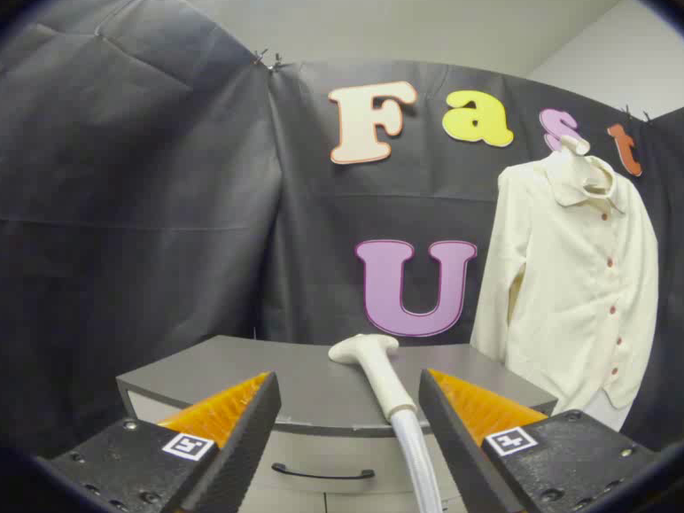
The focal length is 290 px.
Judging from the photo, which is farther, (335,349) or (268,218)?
(268,218)

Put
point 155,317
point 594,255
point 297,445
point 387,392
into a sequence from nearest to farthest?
point 297,445
point 387,392
point 594,255
point 155,317

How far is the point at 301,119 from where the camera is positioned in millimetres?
759

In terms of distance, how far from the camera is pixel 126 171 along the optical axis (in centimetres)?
37.3

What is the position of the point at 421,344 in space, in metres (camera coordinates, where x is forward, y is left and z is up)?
(0.738, -0.214, -0.275)

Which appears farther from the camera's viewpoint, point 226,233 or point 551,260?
point 226,233

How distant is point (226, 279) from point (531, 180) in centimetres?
63.1

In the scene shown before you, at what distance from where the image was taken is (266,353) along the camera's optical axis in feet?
1.48

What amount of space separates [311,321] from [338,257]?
0.20 meters

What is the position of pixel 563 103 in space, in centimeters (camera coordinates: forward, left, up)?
(72.1, -85.9, 69.0)

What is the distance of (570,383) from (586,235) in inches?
11.55

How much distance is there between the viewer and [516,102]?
2.388 feet

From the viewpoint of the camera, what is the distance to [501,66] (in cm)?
150.8

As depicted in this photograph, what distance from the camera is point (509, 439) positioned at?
0.07 metres

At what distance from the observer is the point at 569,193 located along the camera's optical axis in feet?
1.26

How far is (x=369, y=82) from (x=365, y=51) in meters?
1.16

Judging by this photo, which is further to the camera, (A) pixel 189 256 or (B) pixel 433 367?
(A) pixel 189 256

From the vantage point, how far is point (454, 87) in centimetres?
74.1

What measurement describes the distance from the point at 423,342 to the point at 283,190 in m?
0.60

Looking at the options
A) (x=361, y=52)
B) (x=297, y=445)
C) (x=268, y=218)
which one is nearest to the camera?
(x=297, y=445)

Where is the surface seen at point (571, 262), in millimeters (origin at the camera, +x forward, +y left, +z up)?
(368, -374, -13)

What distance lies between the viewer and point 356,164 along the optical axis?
743 mm

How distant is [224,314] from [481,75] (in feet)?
3.79
